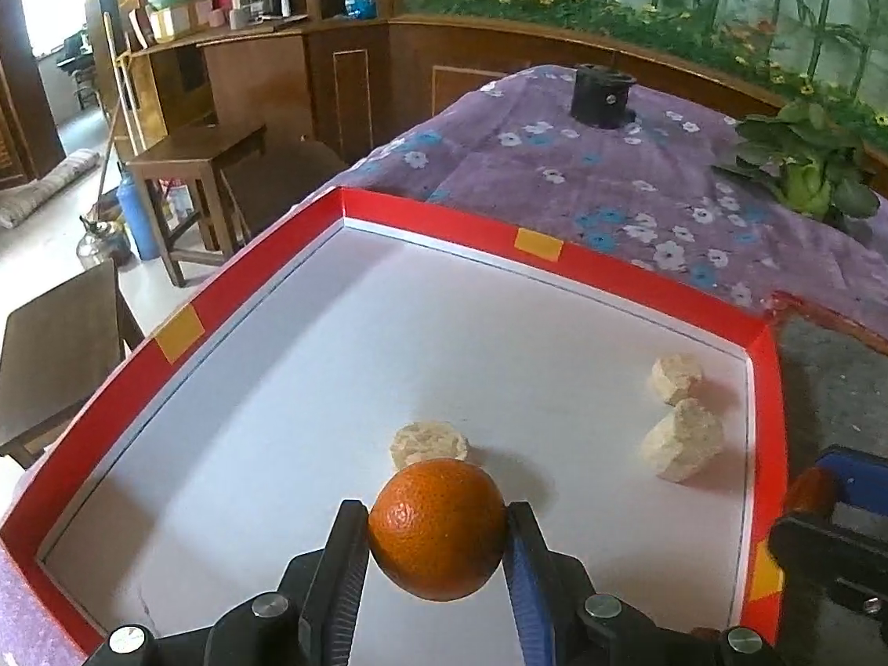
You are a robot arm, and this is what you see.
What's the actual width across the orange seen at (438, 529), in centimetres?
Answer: It measures about 3.2 centimetres.
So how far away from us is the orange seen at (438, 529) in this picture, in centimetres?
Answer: 10.0 centimetres, roughly.
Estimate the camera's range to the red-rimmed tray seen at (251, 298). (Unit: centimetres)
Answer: The camera is 23.1 centimetres from the red-rimmed tray seen at (251, 298).
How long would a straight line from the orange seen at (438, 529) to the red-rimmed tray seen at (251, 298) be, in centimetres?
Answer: Roughly 18.1 centimetres.
